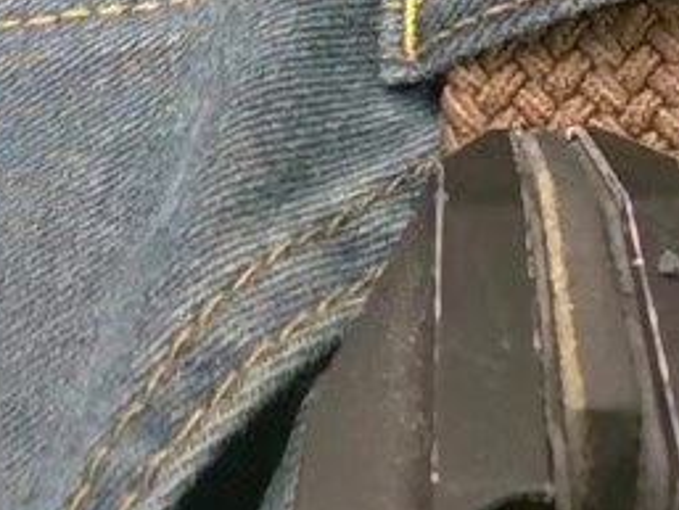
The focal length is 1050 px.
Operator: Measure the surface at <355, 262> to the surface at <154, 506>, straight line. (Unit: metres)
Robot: about 0.025 metres
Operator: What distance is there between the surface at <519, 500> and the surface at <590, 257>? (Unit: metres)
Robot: about 0.019 metres
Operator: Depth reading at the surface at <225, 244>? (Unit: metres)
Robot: about 0.097 metres
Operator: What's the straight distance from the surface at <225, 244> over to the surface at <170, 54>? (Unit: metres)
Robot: about 0.026 metres
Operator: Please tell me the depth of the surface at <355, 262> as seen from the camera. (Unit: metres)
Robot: about 0.092 metres
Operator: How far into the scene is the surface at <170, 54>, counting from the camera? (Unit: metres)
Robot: about 0.112 metres
